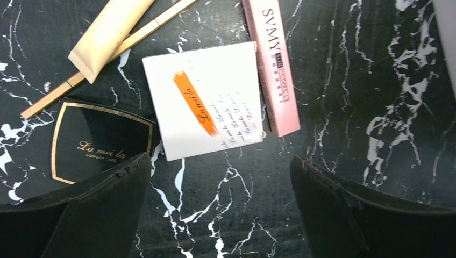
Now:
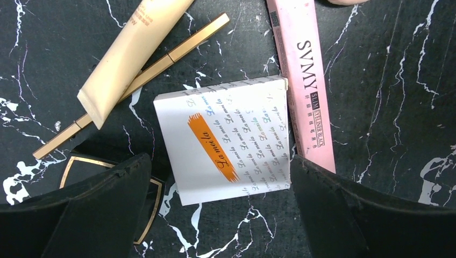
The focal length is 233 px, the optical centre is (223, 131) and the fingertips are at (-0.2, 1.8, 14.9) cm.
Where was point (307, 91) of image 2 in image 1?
[272, 52]
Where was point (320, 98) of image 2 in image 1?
[283, 58]
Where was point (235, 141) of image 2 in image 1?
[214, 96]
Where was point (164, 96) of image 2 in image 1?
[151, 56]
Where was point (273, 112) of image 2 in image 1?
[245, 69]
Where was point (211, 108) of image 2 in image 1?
[193, 66]
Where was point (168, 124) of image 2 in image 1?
[156, 80]
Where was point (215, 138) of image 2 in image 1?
[196, 93]
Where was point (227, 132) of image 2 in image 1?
[207, 88]
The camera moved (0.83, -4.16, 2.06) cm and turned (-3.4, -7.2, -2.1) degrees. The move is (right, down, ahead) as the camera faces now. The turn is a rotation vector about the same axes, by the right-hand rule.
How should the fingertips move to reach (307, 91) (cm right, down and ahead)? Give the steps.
In image 1: (272, 52)
Lens distortion: small
Corrected for the turn = (272, 52) rotated by (3.4, 7.2, 2.1) degrees = (308, 36)
Shift in y = 36 - 91 = -55 px
Pixels from centre = 36 - 131 = -95 px
Depth = (focal length × move down - pixels from centre × move ahead) / shift = (233 × (-4.16) - (-95) × 2.06) / (-55) = (-969.28 - (-195.7)) / (-55) = -773.58 / (-55) = 14.1 cm
Right of the camera = (x - centre x) × depth / focal length = (307 - 223) × 14.1 / 233 = 5.1 cm
Down from the camera = (y - centre y) × depth / focal length = (91 - 131) × 14.1 / 233 = -2.4 cm
Offset = (right, down, depth) - fingertips = (5.1, -2.4, 14.1) - (-0.2, 1.8, 14.9) = (5.3, -4.2, -0.8) cm
If I closed now, would that point be between the fingertips? no
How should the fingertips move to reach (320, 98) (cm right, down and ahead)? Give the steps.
In image 1: (283, 58)
Lens distortion: small
Corrected for the turn = (283, 58) rotated by (3.4, 7.2, 2.1) degrees = (320, 42)
Shift in y = 42 - 98 = -56 px
Pixels from centre = 42 - 131 = -89 px
Depth = (focal length × move down - pixels from centre × move ahead) / shift = (233 × (-4.16) - (-89) × 2.06) / (-56) = (-969.28 - (-183.34)) / (-56) = -785.94 / (-56) = 14.0 cm
Right of the camera = (x - centre x) × depth / focal length = (320 - 223) × 14.0 / 233 = 5.8 cm
Down from the camera = (y - centre y) × depth / focal length = (98 - 131) × 14.0 / 233 = -2.0 cm
Offset = (right, down, depth) - fingertips = (5.8, -2.0, 14.0) - (-0.2, 1.8, 14.9) = (6.0, -3.8, -0.9) cm
If I closed now, would that point be between the fingertips? no
